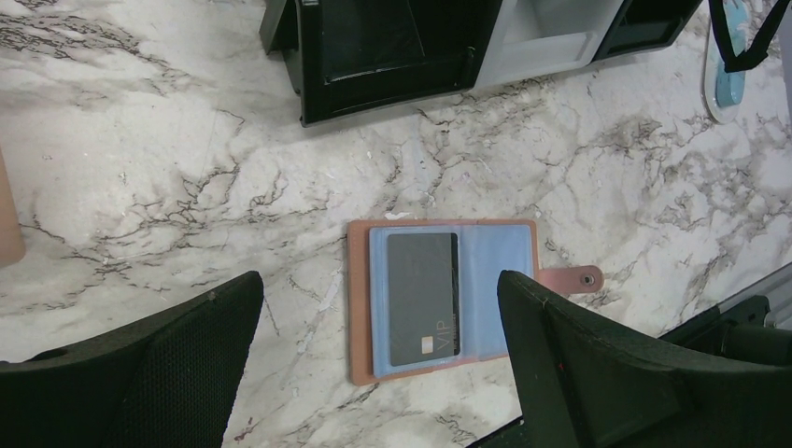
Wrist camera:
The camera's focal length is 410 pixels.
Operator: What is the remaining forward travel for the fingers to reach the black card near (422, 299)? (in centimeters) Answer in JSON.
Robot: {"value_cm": 5.6}
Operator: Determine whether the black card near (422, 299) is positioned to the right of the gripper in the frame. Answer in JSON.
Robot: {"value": true}
